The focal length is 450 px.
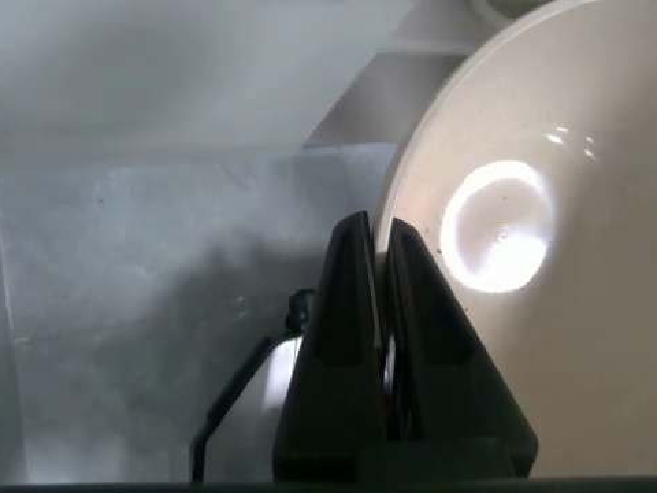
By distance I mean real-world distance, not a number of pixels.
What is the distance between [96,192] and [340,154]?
0.423 m

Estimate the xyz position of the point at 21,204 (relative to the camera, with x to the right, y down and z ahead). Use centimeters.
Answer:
(-44.9, -6.1, 66.1)

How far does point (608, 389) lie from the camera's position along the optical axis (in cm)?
17.1

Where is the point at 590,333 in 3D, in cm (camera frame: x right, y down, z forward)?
(10.9, 3.6, 17.9)

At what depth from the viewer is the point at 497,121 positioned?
0.156 meters

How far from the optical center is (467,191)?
0.565ft

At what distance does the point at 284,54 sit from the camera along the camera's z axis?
376mm

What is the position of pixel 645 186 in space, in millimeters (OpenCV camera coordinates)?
(125, -23, 170)

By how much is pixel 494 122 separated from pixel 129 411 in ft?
2.353

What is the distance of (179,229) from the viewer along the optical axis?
0.741m

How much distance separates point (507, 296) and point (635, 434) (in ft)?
0.223

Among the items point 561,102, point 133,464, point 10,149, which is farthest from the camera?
point 133,464

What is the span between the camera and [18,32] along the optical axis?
0.294 m

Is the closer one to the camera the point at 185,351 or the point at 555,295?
the point at 555,295

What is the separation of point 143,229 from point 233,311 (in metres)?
0.197

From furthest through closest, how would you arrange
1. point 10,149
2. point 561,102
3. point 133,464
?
point 133,464
point 10,149
point 561,102

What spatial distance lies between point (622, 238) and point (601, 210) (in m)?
0.015

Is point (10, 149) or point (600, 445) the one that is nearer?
point (600, 445)

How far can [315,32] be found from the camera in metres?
0.348

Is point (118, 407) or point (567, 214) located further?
point (118, 407)

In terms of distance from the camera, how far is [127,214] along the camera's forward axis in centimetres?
71.3

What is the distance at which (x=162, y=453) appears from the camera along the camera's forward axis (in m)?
0.705

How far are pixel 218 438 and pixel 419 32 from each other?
0.500 meters
